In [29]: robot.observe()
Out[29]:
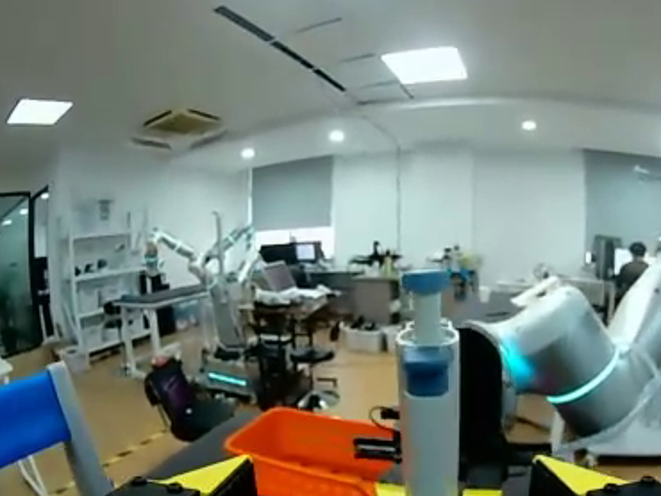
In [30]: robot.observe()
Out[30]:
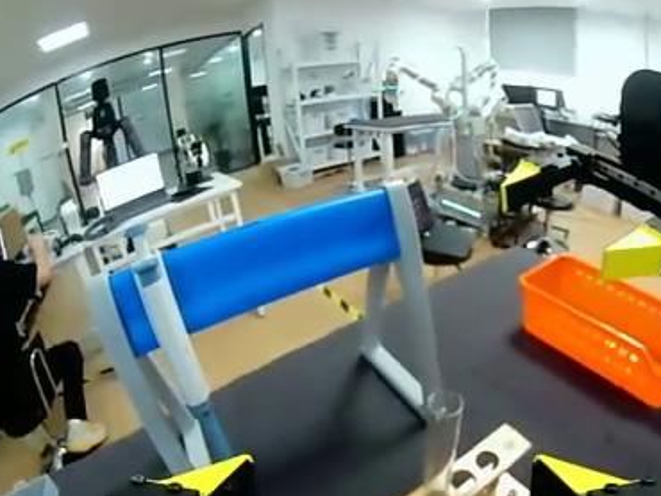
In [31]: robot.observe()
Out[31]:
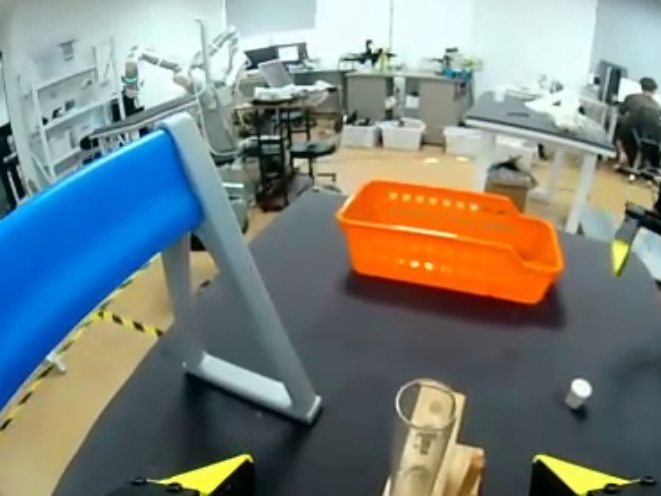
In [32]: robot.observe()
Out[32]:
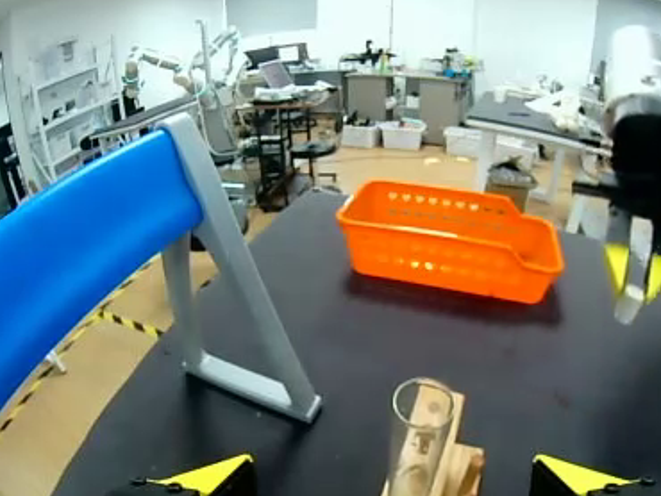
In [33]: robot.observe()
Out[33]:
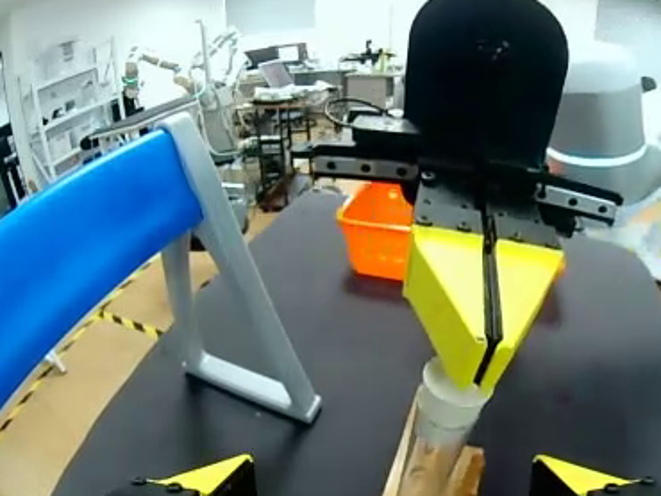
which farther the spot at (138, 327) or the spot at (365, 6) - The spot at (365, 6).
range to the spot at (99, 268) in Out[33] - 0.18 m.
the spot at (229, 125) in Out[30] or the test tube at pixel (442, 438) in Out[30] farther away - The spot at (229, 125) in Out[30].
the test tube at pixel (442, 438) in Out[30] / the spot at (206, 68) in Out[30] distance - 6.05 m.
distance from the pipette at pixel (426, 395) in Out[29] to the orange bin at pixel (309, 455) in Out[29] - 0.54 m.
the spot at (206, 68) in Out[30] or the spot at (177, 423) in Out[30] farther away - The spot at (206, 68) in Out[30].
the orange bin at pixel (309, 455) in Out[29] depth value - 0.58 m.
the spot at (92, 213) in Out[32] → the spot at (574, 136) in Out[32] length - 1.79 m.
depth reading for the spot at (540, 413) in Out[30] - 0.39 m.
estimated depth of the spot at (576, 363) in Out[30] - 0.45 m.
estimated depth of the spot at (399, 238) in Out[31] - 0.46 m.
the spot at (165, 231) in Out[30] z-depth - 2.94 m.
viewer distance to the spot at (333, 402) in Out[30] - 0.46 m.
